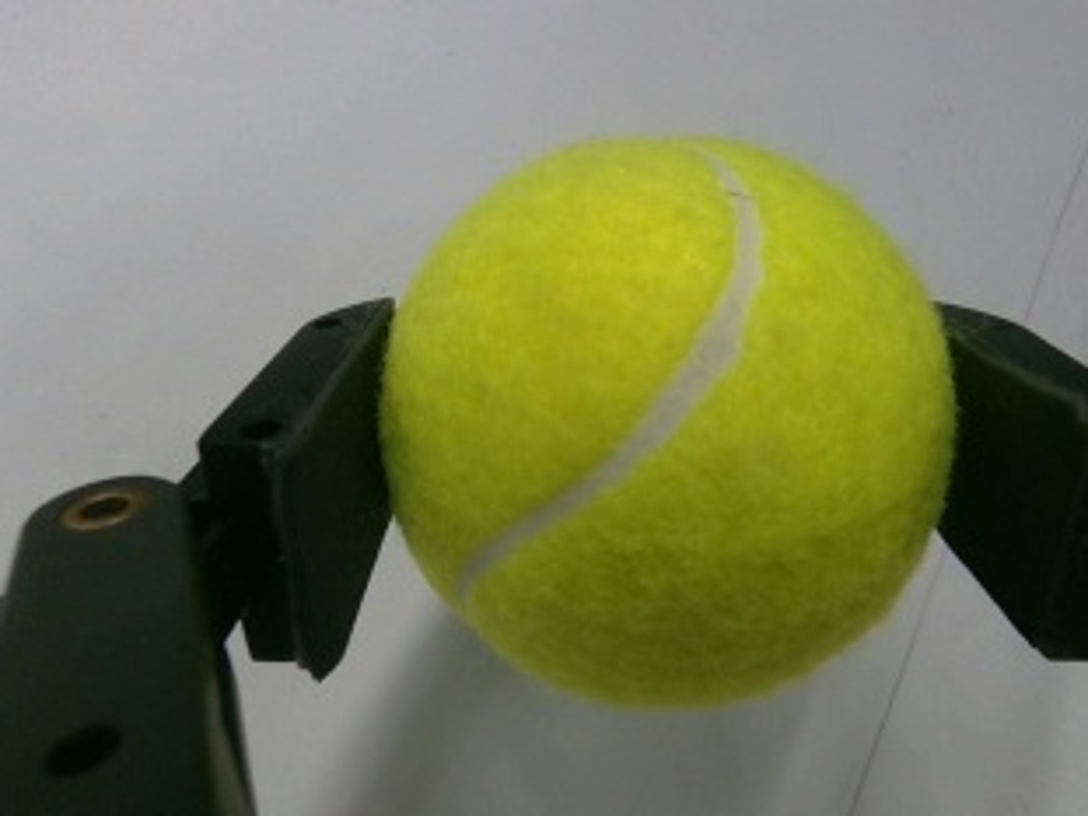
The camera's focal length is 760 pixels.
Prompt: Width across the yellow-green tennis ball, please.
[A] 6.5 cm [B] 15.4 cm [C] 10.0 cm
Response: [A] 6.5 cm

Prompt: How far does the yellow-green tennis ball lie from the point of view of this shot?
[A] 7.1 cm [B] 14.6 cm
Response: [A] 7.1 cm

